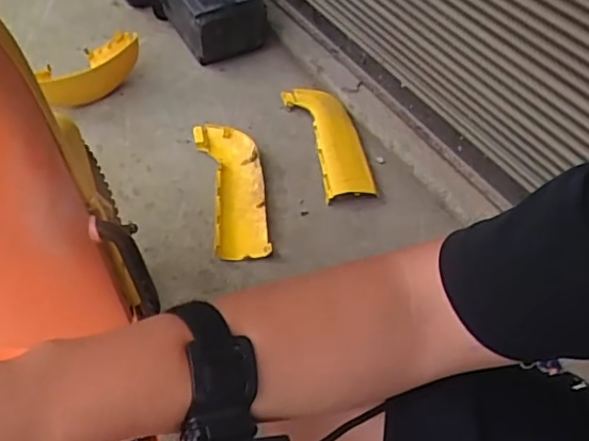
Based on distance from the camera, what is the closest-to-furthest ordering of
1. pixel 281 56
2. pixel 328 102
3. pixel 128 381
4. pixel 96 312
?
pixel 128 381, pixel 96 312, pixel 328 102, pixel 281 56

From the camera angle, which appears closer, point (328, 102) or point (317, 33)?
point (328, 102)

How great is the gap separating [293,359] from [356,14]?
152.6 cm

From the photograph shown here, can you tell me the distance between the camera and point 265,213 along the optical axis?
124.3cm

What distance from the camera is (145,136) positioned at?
58.04 inches

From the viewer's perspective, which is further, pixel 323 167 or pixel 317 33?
pixel 317 33

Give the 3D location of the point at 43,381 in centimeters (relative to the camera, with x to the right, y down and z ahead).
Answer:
(-11.6, 7.5, 27.8)

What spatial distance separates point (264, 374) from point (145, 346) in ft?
0.22

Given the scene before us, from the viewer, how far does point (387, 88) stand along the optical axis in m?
1.48

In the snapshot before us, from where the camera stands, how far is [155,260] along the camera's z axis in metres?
1.17

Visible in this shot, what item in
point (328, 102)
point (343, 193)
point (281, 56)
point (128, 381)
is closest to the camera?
point (128, 381)

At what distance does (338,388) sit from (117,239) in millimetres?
327

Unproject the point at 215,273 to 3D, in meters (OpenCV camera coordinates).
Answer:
(-0.154, 0.102, 1.167)

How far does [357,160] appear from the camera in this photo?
4.346 ft

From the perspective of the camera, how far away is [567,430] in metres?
0.45

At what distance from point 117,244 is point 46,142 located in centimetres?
12.4

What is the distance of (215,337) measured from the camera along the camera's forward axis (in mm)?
324

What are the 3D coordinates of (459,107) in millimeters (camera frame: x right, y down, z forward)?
(352, -242, 1285)

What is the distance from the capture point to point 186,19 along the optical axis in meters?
1.69

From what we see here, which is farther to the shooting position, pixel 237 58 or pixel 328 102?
pixel 237 58

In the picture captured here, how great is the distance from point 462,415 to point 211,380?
0.765ft

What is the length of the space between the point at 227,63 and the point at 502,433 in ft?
4.93

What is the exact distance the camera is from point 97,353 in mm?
298
